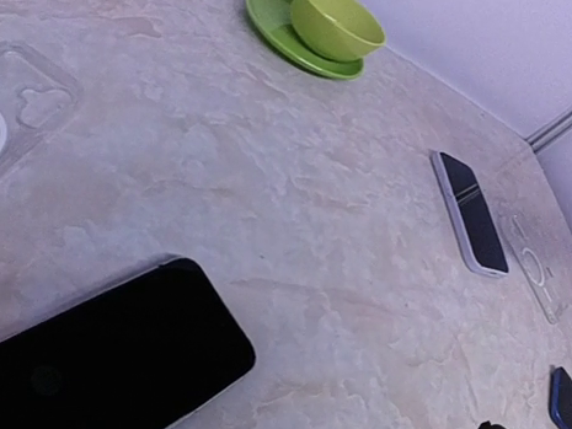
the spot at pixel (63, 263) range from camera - 19.6 cm
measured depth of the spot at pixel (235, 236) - 26.5 cm
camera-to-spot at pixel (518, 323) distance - 40.6 cm
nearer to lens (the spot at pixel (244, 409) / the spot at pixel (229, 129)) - the spot at pixel (244, 409)
